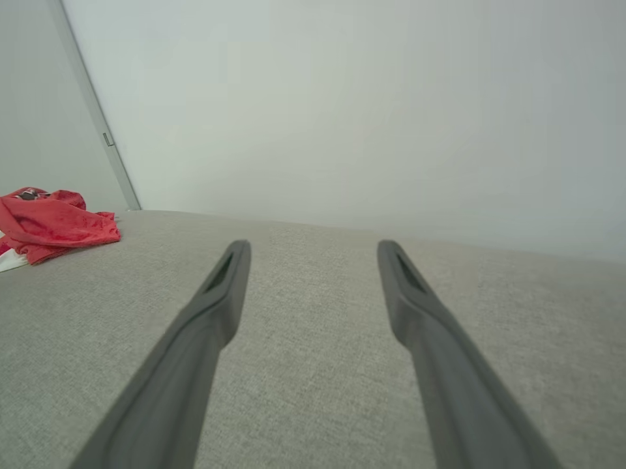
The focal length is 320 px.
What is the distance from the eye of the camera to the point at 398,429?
0.16 meters

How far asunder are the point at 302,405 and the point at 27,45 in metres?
0.96

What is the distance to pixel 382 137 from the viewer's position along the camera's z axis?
50.7cm

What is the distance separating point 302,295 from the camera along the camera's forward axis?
0.27m

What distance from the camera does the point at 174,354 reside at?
0.221ft

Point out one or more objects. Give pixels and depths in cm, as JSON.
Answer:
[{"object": "garment", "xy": [44, 221], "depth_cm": 40.3}]

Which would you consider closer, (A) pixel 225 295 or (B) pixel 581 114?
(A) pixel 225 295

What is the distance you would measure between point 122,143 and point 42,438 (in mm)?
852

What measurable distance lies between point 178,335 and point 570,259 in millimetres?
342

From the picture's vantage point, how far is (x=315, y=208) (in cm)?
63.0

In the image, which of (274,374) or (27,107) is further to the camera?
(27,107)

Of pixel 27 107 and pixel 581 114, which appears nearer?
pixel 581 114

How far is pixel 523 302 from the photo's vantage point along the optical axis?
0.761ft

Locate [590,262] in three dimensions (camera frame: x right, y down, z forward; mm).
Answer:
(247, 25, 277)

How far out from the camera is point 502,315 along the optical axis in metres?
0.22

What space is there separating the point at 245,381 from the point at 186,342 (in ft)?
0.46

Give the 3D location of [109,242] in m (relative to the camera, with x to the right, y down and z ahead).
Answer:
(-0.278, 0.011, 0.426)

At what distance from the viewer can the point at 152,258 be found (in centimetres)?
36.2
